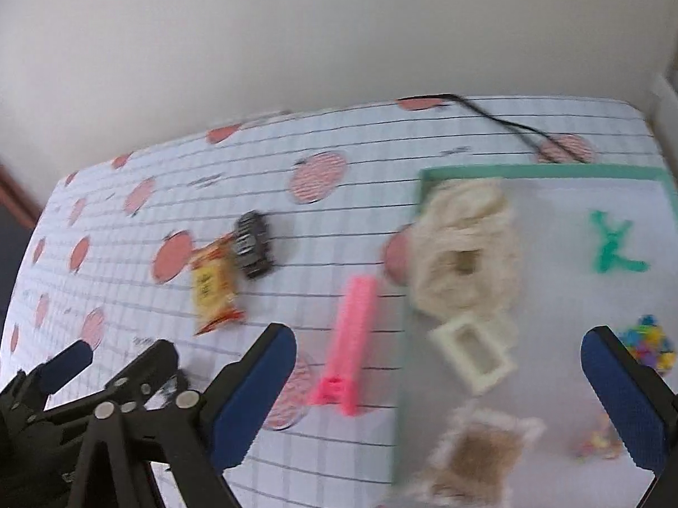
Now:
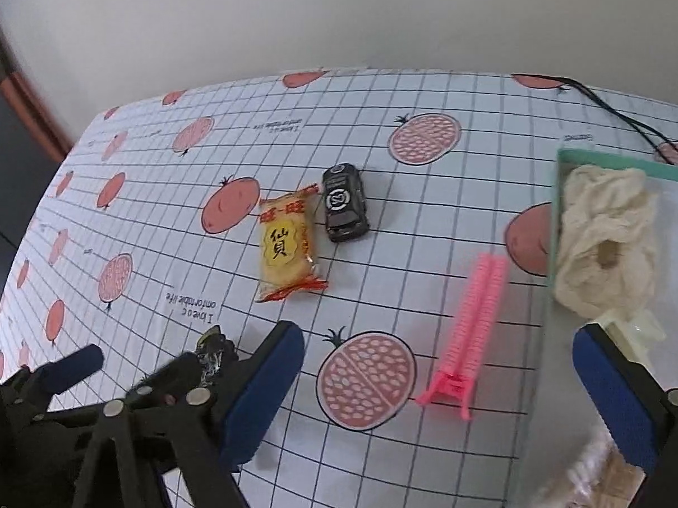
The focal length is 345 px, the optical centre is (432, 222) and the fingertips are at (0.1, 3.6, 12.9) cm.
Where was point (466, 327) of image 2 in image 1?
[343, 338]
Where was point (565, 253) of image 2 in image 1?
[414, 267]
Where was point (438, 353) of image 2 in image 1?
[329, 361]
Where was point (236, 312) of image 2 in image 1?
[185, 344]
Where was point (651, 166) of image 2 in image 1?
[521, 168]
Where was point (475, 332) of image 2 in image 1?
[350, 341]
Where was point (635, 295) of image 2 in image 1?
[494, 295]
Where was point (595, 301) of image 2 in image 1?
[459, 305]
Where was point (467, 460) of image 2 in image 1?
[360, 449]
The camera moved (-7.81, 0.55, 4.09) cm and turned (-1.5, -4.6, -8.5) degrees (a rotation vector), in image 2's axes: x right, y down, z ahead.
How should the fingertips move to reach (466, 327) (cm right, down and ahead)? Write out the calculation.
Same point in image 1: (343, 338)
Lens distortion: too large to triangulate
Depth ≈ 19.6 cm
Right of the camera ≈ 2.0 cm
Down from the camera ≈ 6.2 cm
Offset = (right, down, depth) - fingertips = (2.0, 6.2, 19.6) - (0.1, 3.6, 12.9) = (1.9, 2.6, 6.7) cm
Is that point where the fingertips would close? no
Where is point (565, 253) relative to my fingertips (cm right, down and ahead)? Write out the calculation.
Same point in image 1: (414, 267)
Lens distortion: small
Without the rotation = (414, 267) rotated by (1.5, 4.6, 8.5) degrees = (436, 257)
Shift in x = 436 - 565 = -129 px
Pixels from centre = 436 - 432 = 4 px
Depth = (focal length * move right - pixels from centre * move ahead) / shift = (345 * (-7.81) - 4 * 4.09) / (-129) = (-2694.45 - 16.36) / (-129) = -2710.81 / (-129) = 21.0 cm
Right of the camera ≈ 8.5 cm
Down from the camera ≈ 2.0 cm
Offset = (right, down, depth) - fingertips = (8.5, 2.0, 21.0) - (0.1, 3.6, 12.9) = (8.4, -1.6, 8.1) cm
Is that point where the fingertips would close? no
